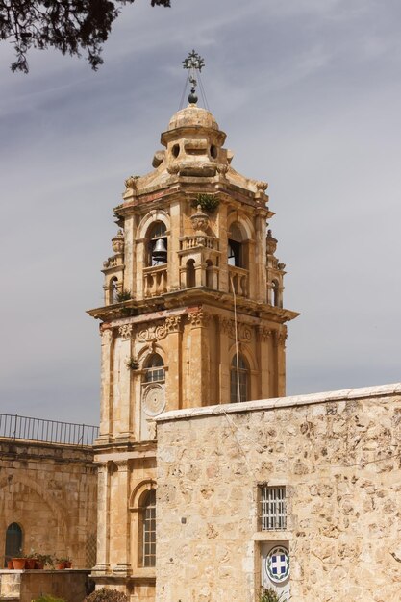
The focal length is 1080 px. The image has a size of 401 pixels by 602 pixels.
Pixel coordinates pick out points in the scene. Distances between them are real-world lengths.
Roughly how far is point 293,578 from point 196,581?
95.1 inches

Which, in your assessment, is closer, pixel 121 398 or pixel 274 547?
pixel 274 547

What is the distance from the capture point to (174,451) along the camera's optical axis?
22.9m

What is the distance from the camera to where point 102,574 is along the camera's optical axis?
3070 centimetres

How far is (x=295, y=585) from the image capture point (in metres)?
20.2

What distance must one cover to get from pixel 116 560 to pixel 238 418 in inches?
412

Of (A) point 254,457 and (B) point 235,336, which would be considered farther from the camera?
(B) point 235,336

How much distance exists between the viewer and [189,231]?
31.6m

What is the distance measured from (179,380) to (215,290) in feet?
8.85

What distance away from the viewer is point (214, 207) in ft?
104

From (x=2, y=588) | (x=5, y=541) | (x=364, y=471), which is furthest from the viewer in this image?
(x=5, y=541)

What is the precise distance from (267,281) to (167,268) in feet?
11.2

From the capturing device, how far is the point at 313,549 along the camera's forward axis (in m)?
20.2

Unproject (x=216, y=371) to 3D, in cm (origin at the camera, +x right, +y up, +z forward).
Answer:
(46, -198, 3038)

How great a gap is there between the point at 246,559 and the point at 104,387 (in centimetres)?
1188

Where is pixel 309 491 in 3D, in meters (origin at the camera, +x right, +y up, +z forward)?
(2.05, -3.61, 20.44)

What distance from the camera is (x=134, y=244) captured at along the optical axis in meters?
32.8

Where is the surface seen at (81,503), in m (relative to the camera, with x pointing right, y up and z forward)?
(-4.27, -7.25, 38.78)

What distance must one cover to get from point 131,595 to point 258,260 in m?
10.5

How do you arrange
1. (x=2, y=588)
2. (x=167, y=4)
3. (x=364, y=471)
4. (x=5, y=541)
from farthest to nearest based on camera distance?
(x=5, y=541) > (x=2, y=588) > (x=364, y=471) > (x=167, y=4)

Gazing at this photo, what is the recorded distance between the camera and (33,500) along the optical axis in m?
37.2

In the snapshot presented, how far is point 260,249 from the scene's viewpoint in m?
33.1
